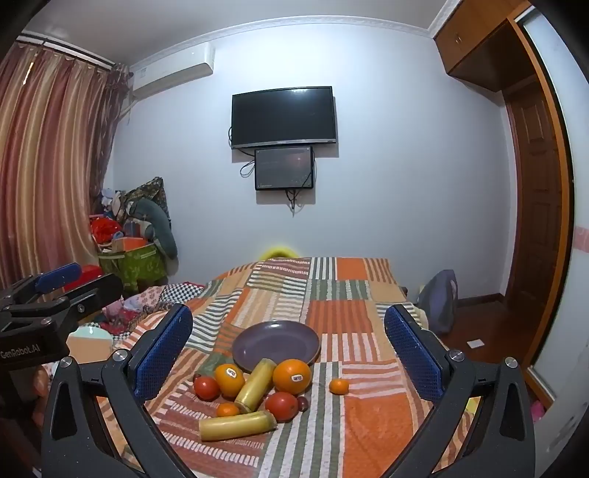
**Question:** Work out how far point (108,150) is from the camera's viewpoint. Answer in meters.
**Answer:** 1.526

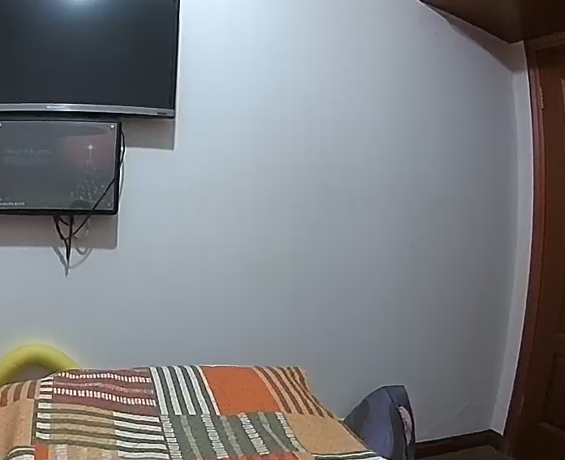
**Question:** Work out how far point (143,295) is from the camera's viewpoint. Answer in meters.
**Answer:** 1.508

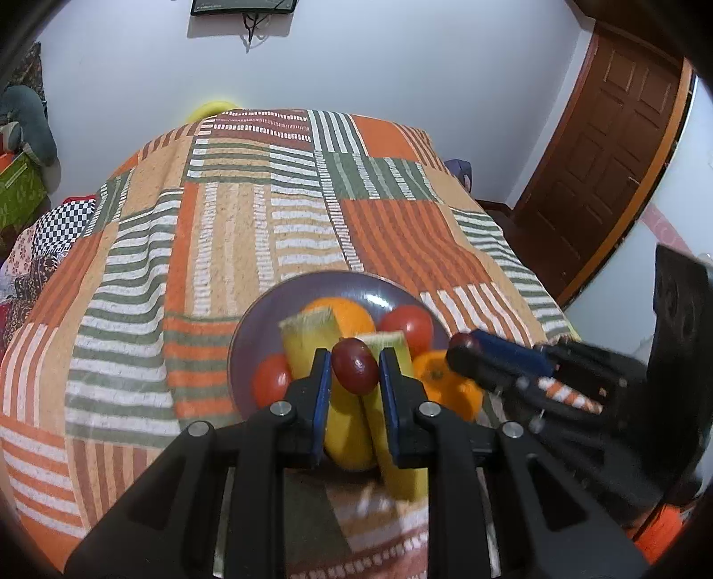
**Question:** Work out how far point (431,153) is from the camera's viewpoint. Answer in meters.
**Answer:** 0.558

